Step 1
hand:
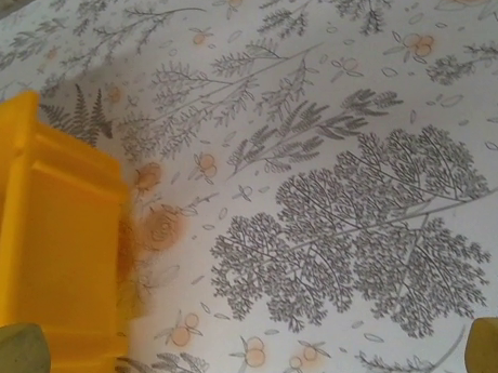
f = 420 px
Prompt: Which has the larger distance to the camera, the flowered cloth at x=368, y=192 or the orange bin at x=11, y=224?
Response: The flowered cloth.

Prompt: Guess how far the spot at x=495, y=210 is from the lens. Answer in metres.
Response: 0.201m.

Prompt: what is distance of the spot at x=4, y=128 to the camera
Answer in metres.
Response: 0.220m.

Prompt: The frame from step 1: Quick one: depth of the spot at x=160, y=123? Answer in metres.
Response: 0.299m.

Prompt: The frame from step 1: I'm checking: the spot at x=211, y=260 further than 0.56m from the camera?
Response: No.

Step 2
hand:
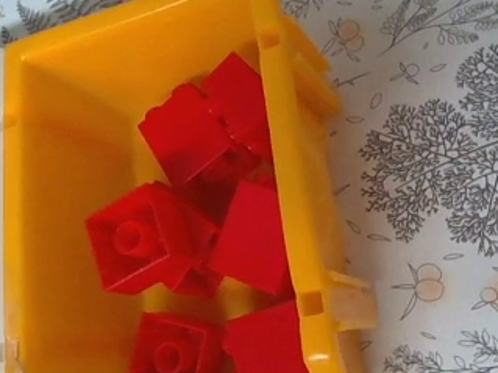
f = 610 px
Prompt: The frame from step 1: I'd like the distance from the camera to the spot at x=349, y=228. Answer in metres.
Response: 0.226m.

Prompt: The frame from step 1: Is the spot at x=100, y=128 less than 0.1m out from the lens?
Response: No.

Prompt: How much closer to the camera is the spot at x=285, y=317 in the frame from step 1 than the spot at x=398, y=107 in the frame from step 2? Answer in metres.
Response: 0.034m.

